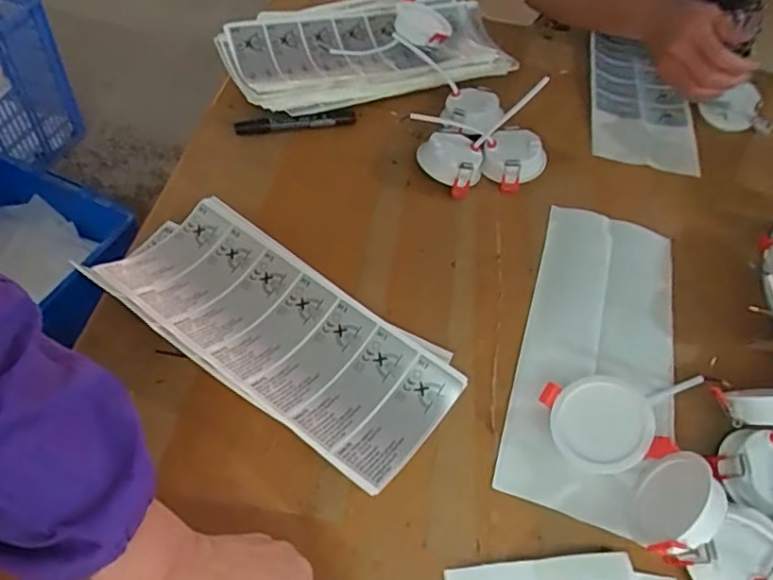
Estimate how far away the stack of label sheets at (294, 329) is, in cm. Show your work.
Edges: (154, 233), (425, 439)
Real span ≈ 28.3 cm
Apparent span = √((425 − 154)² + (439 − 233)²) = 340 px
Focal length ≈ 580 px
Depth = focal length × real span ÷ apparent span = 580 × 28.3 ÷ 340 = 48.3 cm
